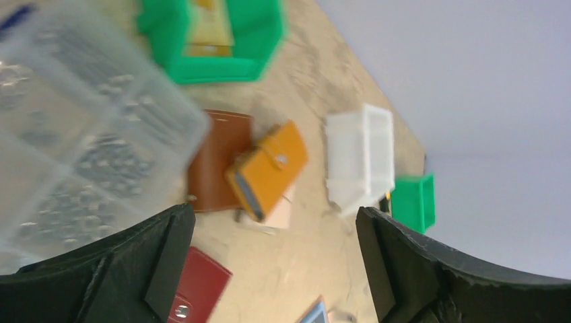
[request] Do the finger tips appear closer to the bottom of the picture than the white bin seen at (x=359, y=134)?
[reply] yes
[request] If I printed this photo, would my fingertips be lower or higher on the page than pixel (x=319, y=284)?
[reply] higher
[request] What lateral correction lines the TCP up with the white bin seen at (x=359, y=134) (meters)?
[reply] 0.118m to the right
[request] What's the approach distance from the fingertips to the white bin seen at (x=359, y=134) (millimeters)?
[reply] around 257mm
